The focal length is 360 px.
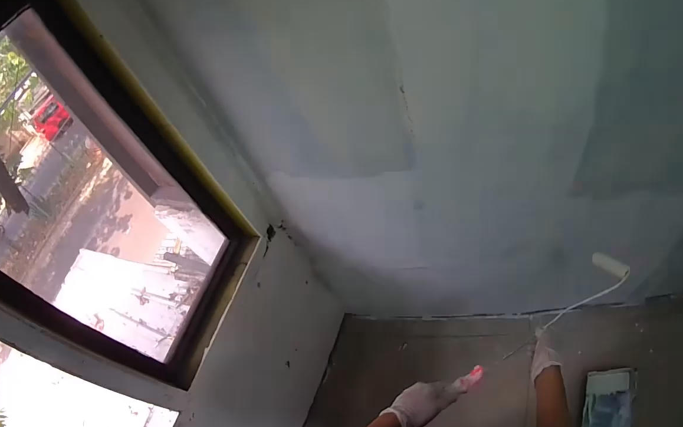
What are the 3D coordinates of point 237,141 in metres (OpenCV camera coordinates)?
(-0.254, -0.177, 0.856)

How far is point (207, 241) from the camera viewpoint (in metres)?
1.392

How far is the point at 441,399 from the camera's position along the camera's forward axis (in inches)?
22.59

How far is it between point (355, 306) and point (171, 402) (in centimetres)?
96.2

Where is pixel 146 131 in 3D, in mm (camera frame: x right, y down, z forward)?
(-415, -179, 686)

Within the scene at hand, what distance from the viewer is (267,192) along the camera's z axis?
1.019 meters

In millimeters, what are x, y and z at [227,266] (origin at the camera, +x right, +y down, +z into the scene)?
(-326, 157, 1010)

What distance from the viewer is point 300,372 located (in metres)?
1.337

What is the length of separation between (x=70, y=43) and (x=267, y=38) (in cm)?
39.8

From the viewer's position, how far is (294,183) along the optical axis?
975mm

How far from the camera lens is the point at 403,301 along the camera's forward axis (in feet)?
5.150

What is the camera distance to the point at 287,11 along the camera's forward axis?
564 mm

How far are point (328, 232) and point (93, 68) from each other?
81.9 centimetres

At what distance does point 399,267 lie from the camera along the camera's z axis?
1387 mm

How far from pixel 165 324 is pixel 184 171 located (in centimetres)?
212.2

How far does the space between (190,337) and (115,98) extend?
0.645 meters

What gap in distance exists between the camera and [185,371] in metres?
0.819
